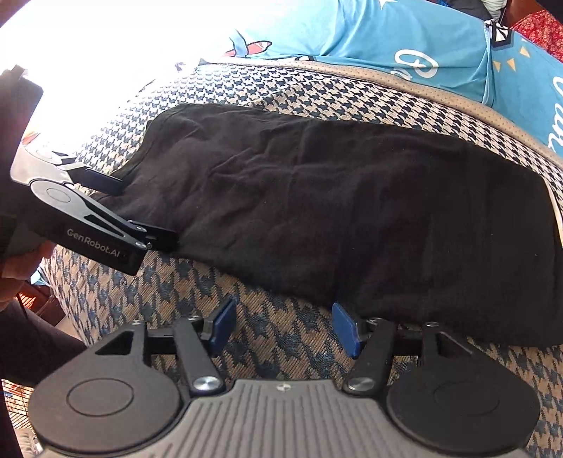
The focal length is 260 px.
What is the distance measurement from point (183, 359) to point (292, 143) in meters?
0.227

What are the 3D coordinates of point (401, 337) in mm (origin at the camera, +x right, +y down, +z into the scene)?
(42, 33, 82)

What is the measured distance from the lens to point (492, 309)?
135 mm

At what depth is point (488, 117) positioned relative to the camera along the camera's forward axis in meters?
0.273

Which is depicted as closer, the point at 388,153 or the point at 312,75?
the point at 388,153

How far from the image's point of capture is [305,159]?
0.232 metres

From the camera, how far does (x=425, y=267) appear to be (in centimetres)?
16.2

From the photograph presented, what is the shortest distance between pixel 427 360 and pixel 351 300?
0.331ft

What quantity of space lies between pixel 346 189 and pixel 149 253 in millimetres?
170

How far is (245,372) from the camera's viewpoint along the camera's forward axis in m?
0.144

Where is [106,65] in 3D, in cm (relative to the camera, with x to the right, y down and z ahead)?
(-38.4, -38.8, 36.8)

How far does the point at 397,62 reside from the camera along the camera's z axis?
1.087ft

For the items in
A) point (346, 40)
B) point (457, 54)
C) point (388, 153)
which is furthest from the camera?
point (346, 40)

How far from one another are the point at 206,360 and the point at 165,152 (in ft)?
0.881

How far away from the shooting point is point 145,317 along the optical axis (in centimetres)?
16.9

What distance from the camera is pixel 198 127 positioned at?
27.9cm

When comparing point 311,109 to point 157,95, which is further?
point 157,95

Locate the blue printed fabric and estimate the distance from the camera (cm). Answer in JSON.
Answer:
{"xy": [405, 39], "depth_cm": 29.8}
